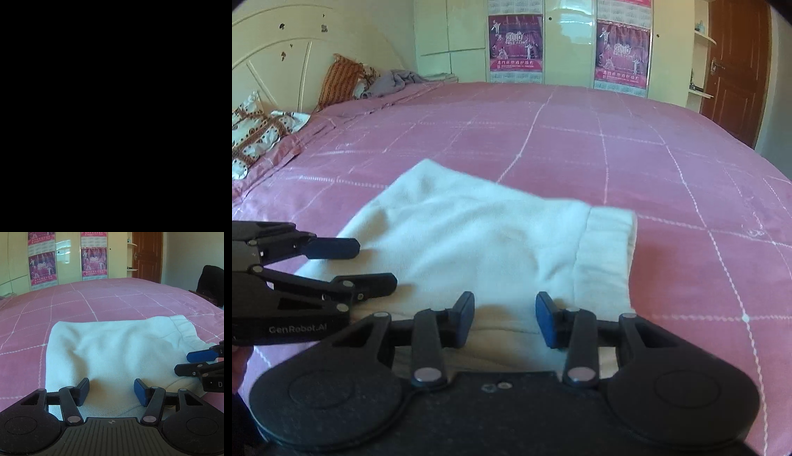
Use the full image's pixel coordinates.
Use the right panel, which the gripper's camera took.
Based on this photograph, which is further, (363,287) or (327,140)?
(327,140)

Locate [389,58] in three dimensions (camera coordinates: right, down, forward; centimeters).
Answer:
(-80.8, -122.3, 131.6)

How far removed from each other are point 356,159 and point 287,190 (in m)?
0.174

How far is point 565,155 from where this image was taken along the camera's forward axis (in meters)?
0.438

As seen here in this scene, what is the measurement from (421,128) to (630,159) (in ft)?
1.600

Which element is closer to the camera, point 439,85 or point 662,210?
point 662,210

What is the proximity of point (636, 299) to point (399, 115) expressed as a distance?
0.808 m

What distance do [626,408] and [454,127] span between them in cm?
63.0

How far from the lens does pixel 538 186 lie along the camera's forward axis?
0.361 meters

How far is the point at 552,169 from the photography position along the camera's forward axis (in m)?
0.400

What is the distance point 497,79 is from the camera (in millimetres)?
1704

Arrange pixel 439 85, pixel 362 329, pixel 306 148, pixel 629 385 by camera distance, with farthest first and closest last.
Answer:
pixel 439 85 → pixel 306 148 → pixel 362 329 → pixel 629 385

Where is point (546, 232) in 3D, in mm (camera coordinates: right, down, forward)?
(30, -6, 205)

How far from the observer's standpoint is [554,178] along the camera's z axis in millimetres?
378

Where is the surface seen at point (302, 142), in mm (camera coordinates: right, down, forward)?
(-694, -325, 632)

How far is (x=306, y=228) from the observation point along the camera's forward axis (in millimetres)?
290

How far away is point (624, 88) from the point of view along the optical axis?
5.030ft

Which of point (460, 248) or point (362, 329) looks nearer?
point (362, 329)

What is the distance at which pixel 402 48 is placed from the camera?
144.9 centimetres

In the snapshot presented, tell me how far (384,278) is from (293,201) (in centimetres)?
38.2

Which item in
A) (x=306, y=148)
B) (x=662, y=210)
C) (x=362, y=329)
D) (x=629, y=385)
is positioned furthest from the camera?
(x=306, y=148)

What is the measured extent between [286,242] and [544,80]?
193.9 cm

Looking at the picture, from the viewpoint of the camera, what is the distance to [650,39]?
1.218 metres
